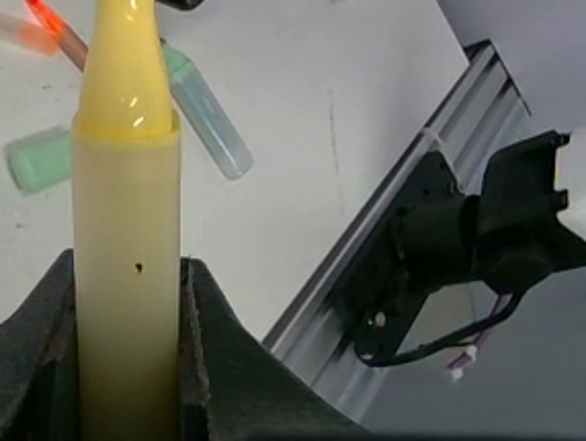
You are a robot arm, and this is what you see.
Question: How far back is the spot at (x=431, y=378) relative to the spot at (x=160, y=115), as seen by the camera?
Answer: Looks like 544 millimeters.

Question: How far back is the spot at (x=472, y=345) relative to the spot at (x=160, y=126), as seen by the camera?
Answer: Looks like 583 millimeters.

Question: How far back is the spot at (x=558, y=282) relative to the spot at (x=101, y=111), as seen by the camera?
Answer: Looks like 738 millimeters.

